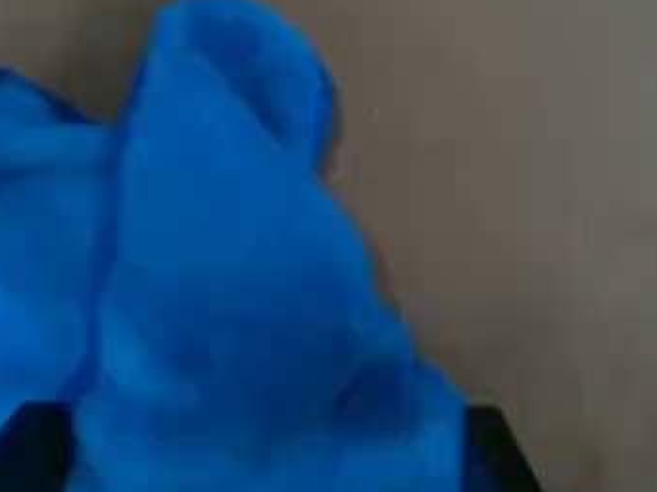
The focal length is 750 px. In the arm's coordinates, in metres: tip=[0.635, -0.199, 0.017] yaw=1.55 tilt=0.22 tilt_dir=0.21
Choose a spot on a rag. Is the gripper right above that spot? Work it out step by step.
Rag: at (208, 343)
Where the gripper would land: (265, 421)
Error right in the image: about -0.010 m
Error up in the image: about 0.022 m
Image right, in the arm's axes = (cos(yaw), sin(yaw)) = (cos(1.55), sin(1.55)) = (0.021, 1.000)
Image up, in the arm's axes = (-sin(yaw), cos(yaw)) = (-1.000, 0.021)
Move = error right * image right + error up * image up = -0.010 * (0.021, 1.000) + 0.022 * (-1.000, 0.021) = (-0.022, -0.010) m
Goal = tip + move = (0.635, -0.199) + (-0.022, -0.010) = (0.613, -0.209) m
Length of the move = sqrt((-0.022)^2 + (-0.010)^2) = 0.024 m
Lined up (within 0.02 m)? 0.024 >= 0.02, so no
